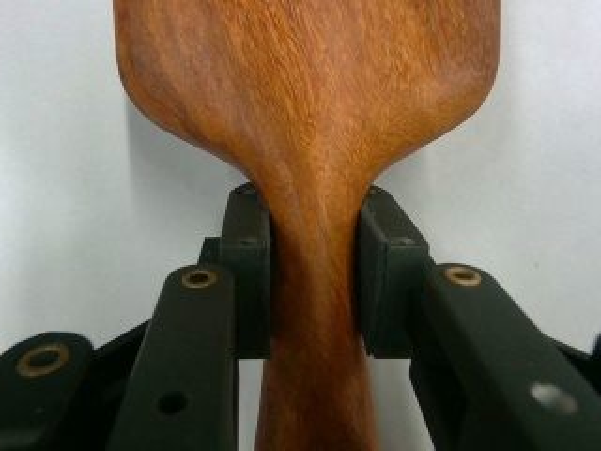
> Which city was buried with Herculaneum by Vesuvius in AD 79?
Pompeii was buried in the same eruption of Vesuvius.
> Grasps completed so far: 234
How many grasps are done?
So far, 234 grasps have been completed.
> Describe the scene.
A dark two-fingered gripper is closed around the narrow neck of a reddish-brown wooden object with a wide, flat end. The background is a plain, pale surface.
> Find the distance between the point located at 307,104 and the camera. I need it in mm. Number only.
87
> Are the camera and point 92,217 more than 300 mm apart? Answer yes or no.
No
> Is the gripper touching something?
Yes, its fingers are closed on the neck of a wooden object.
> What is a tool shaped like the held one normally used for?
It looks like a spatula, which is normally used for stirring or turning food while cooking.
